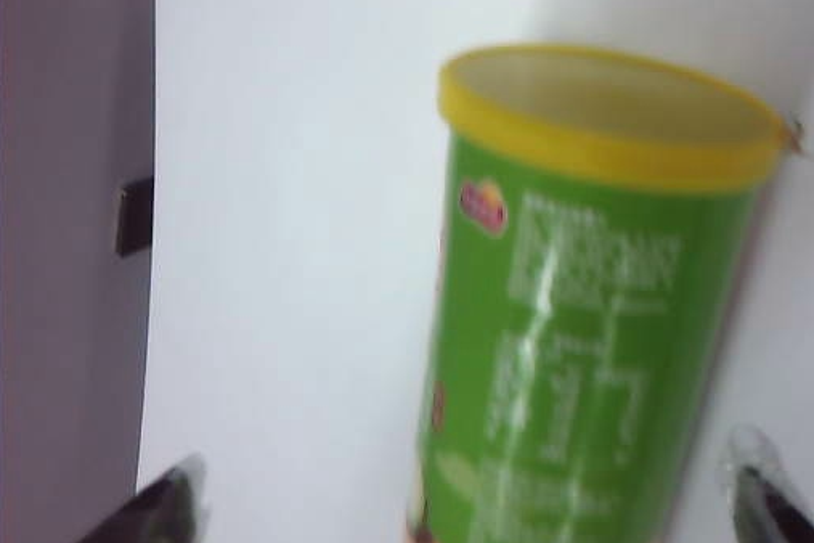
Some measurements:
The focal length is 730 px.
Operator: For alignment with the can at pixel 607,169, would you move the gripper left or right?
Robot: right
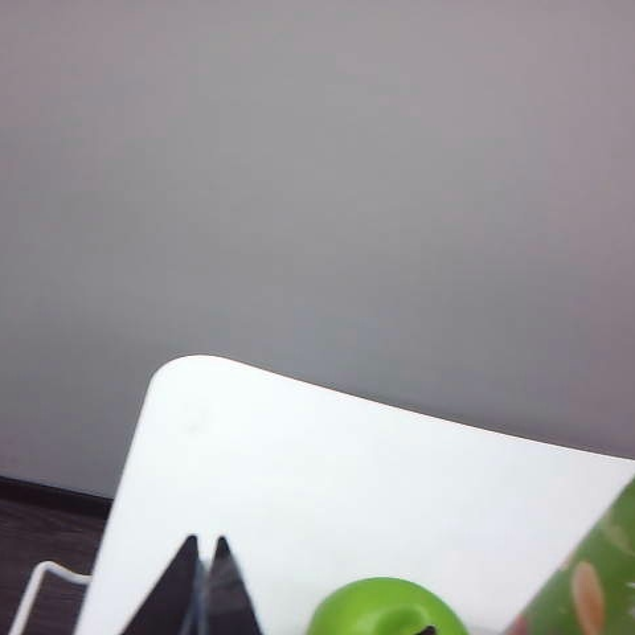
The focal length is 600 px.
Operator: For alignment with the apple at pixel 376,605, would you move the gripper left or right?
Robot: right
